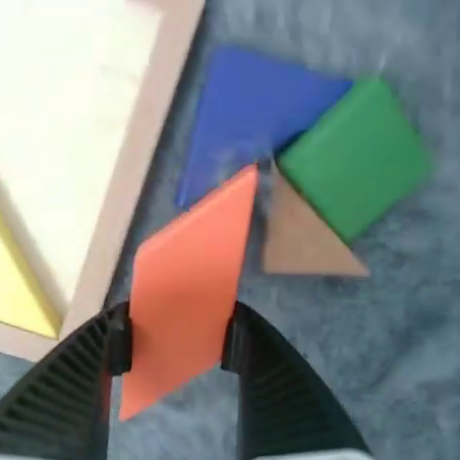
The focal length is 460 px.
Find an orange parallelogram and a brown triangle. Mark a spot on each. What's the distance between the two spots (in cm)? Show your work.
Orange parallelogram: pixel (186, 276), depth ~ 11.9 cm
Brown triangle: pixel (306, 238), depth ~ 14.3 cm
Offset across the image ~ 3.8 cm
Depth offset = 14.3 - 11.9 = 2.4 cm
Distance = sqrt(offset across the image**2 + depth offset**2) = sqrt(3.8**2 + 2.4**2) = 4.5 cm
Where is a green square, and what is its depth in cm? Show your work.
Pixel: (351, 153)
Edge pixels: (309, 204), (405, 116)
Size in pixels = sqrt((405 - 309)**2 + (204 - 116)**2) = 130 px
Physical size ~ 3.7 cm
Depth = focal length * physical size / size in pixels = 460 * 3.7 / 130 = 13.1 cm
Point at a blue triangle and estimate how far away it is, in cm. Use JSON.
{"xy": [254, 111], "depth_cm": 13.4}
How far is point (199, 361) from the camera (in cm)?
12.9
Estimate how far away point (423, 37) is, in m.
0.141
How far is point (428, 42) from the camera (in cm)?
14.1
